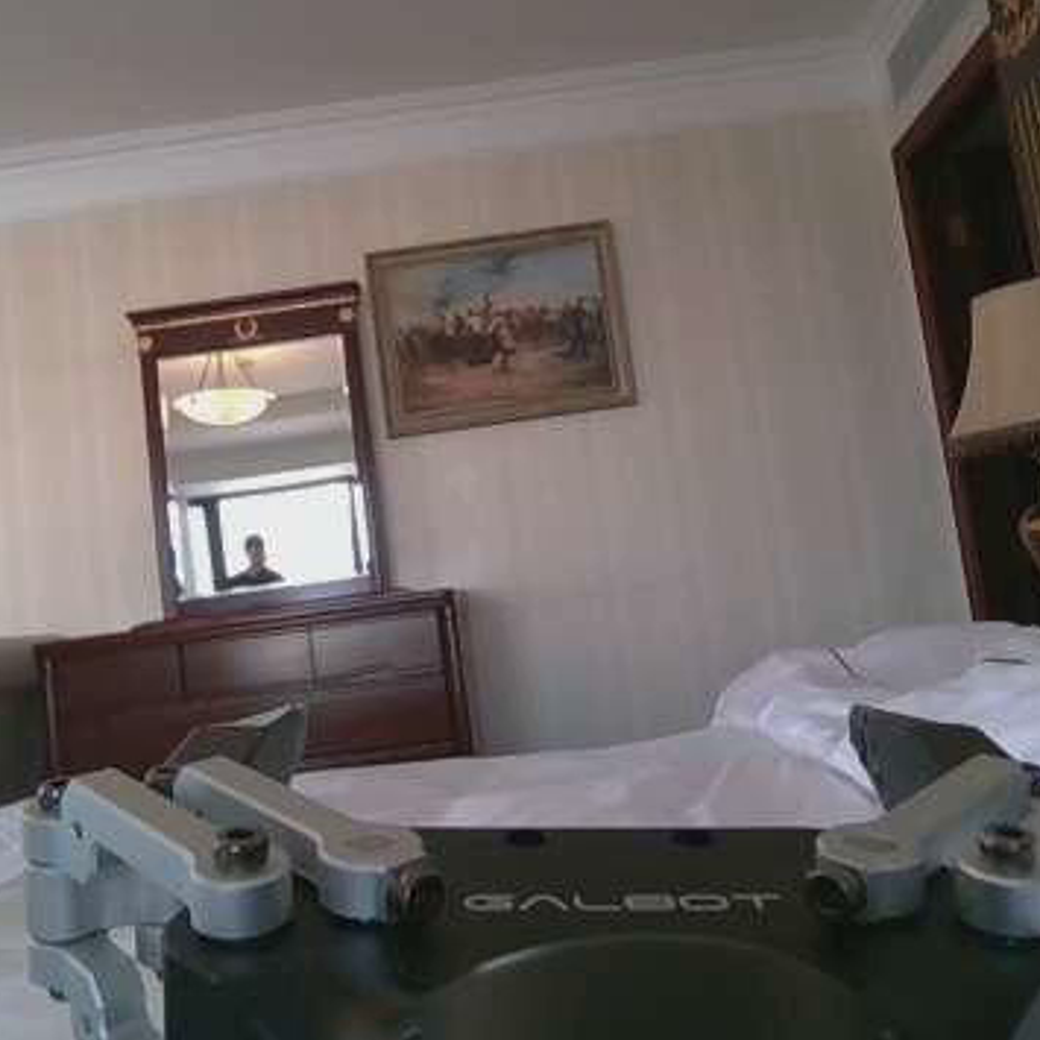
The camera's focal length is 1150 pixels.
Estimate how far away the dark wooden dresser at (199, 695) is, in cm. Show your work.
Physical size ≈ 112.4 cm
Edges: (47, 711), (461, 670)
Size in pixels = √((461 - 47)² + (711 - 670)²) = 416 px
Depth = focal length × physical size / size in pixels = 1150 × 112.4 / 416 = 310.7 cm
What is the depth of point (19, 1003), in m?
0.68
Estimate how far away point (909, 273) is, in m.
3.65
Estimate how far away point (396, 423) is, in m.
3.62
